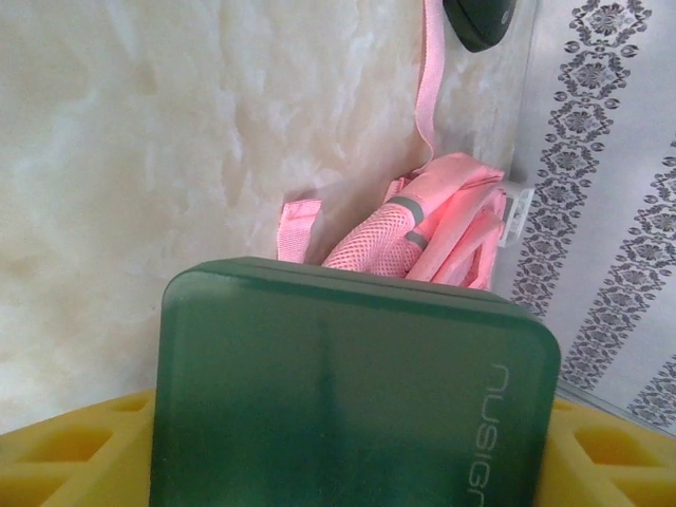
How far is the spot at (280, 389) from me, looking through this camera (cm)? 7.0 centimeters
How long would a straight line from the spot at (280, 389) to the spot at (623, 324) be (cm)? 81.6 centimeters
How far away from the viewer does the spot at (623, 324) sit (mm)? 702 millimeters
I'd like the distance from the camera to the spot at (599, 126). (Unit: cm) 49.8 centimeters
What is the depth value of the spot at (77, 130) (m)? 0.146 meters
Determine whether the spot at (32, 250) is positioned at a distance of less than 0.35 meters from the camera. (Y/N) Y
